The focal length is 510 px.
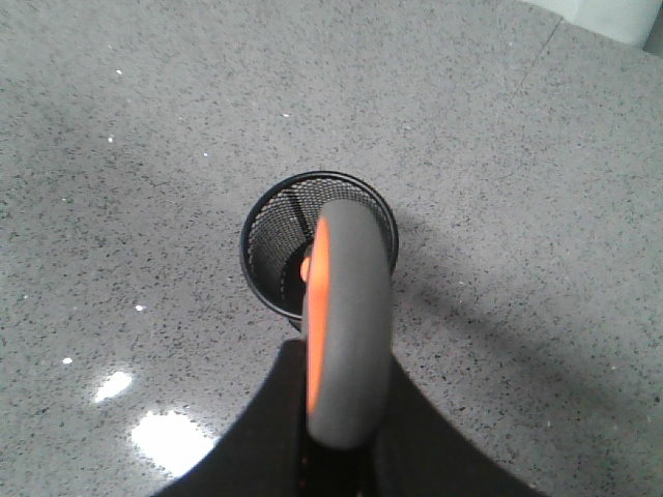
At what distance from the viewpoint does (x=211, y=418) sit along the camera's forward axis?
34.6 cm

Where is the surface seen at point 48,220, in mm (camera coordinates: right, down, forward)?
(-231, -14, 412)

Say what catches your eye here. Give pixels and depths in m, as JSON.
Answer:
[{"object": "bucket", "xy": [271, 233], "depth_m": 0.321}, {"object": "scissors", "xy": [347, 322], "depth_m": 0.071}]

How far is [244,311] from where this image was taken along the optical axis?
370 millimetres

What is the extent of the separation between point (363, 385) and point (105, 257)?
372 mm

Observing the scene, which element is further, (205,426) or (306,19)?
(306,19)

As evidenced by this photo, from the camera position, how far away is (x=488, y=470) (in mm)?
65

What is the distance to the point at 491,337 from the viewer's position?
348 mm

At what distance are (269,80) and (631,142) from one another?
294 mm

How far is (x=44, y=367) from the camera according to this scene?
0.369 meters

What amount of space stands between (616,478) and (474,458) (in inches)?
12.20

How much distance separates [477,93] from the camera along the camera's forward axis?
417 millimetres

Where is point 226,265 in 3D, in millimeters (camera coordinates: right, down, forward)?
(-83, 21, 384)

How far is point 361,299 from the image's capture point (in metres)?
0.073

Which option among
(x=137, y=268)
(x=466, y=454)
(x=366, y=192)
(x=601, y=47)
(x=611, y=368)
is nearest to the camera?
(x=466, y=454)

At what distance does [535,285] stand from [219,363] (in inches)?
9.00

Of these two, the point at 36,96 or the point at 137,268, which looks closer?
the point at 137,268

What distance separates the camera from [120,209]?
1.343 feet
